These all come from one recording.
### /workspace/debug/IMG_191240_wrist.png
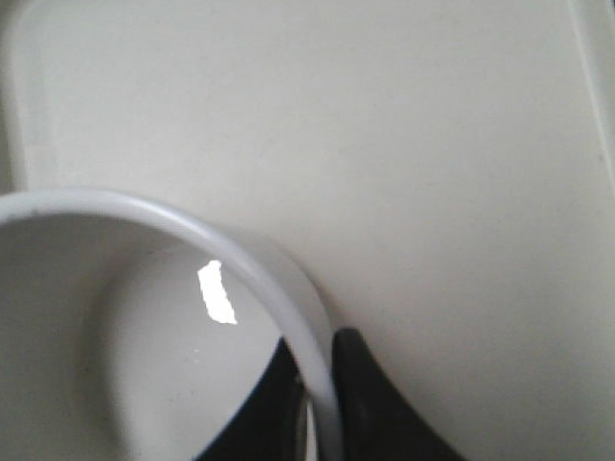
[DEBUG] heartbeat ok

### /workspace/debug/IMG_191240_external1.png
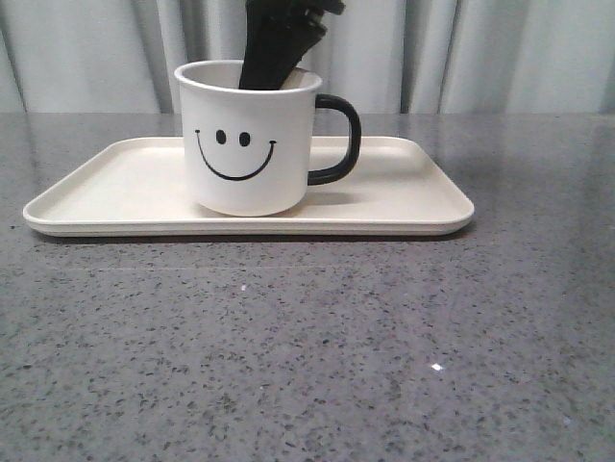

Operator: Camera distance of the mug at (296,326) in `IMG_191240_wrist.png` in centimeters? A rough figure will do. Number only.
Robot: 10
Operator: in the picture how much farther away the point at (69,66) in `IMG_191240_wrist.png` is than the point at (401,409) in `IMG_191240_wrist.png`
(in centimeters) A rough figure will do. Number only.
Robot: 12
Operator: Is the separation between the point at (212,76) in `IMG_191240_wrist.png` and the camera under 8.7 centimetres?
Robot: No.
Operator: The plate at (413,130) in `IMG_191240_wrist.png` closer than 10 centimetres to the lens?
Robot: No.
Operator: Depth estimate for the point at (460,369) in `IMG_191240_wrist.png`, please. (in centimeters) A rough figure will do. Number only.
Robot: 20
